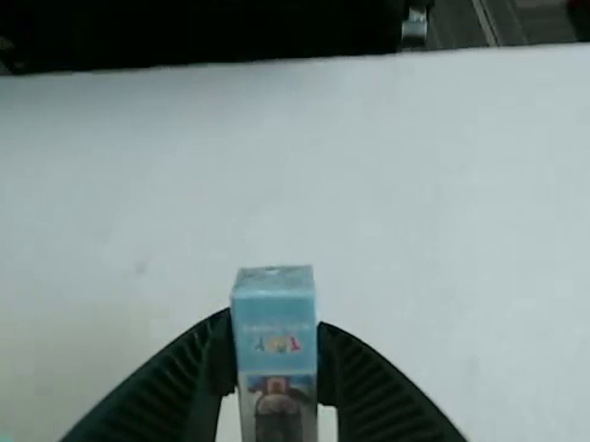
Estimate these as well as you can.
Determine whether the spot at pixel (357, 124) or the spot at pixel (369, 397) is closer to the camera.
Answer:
the spot at pixel (369, 397)
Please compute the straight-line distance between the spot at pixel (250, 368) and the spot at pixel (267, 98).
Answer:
~11.3 inches
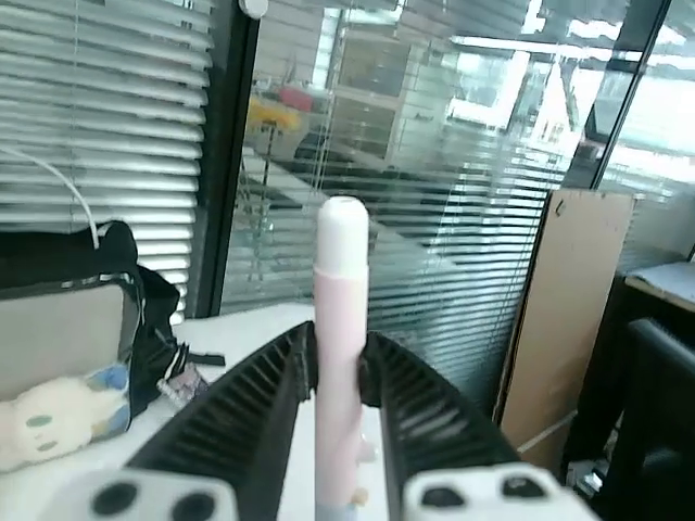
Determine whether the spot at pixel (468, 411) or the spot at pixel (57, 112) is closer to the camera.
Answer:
the spot at pixel (468, 411)
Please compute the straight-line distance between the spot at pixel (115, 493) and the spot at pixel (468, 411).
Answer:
~2.6 inches
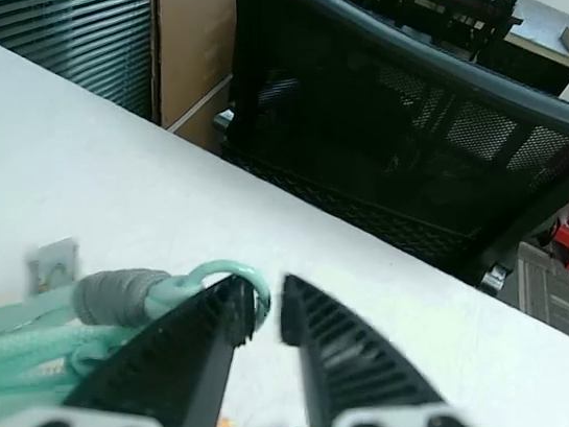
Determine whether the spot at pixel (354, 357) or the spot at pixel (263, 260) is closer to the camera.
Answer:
the spot at pixel (354, 357)
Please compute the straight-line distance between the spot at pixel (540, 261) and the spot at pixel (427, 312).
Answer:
~68.1 inches
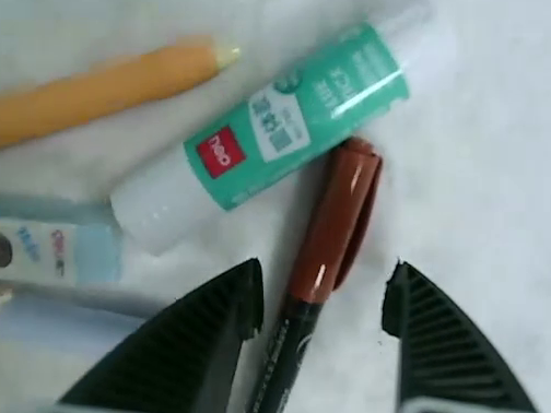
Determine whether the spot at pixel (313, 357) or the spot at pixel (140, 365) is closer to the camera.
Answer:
the spot at pixel (140, 365)
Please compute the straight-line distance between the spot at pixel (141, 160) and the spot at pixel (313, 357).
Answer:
~3.8 inches
